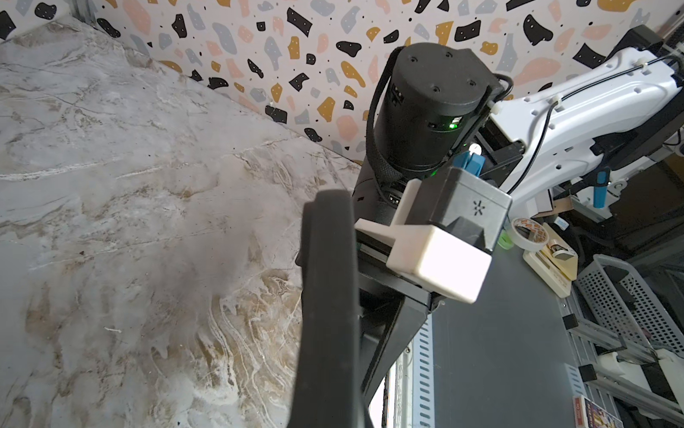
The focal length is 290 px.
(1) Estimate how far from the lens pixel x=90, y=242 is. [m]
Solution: Roughly 0.361 m
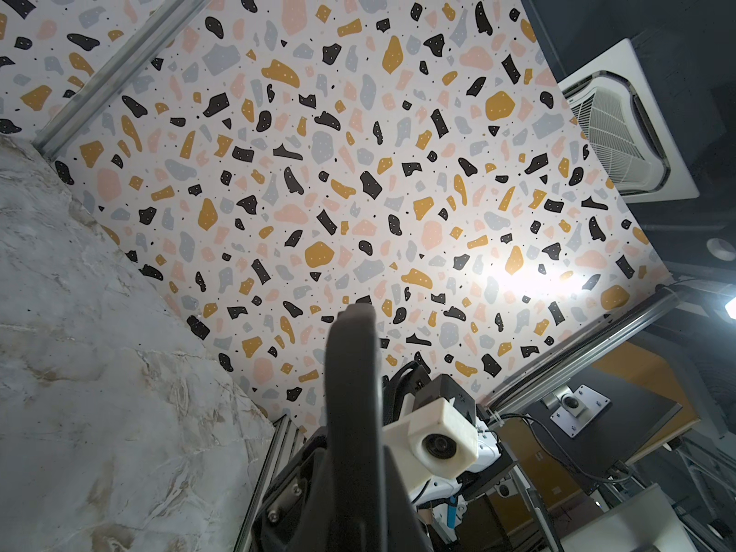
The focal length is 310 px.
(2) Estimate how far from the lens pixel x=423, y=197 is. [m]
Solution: Roughly 0.717 m
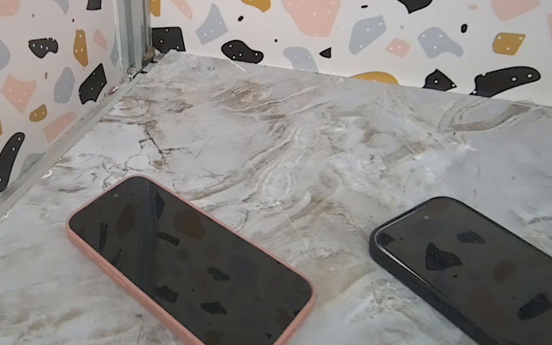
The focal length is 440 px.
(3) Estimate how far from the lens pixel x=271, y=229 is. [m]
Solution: Roughly 0.308 m
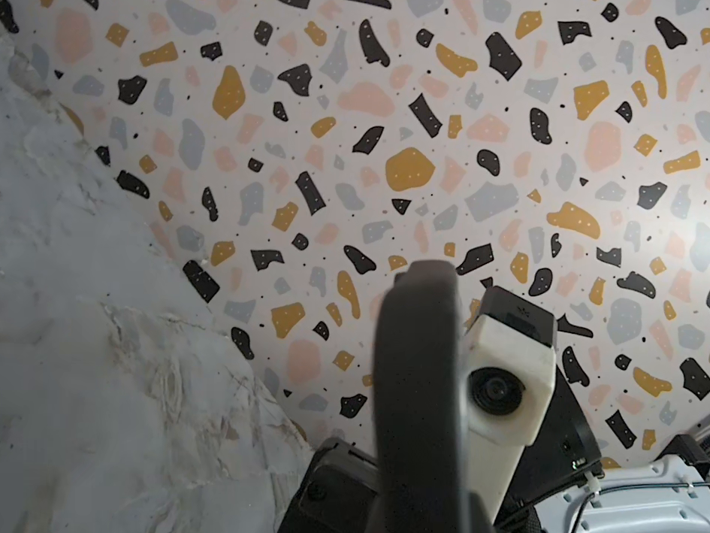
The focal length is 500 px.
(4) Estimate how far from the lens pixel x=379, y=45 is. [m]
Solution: Roughly 0.648 m
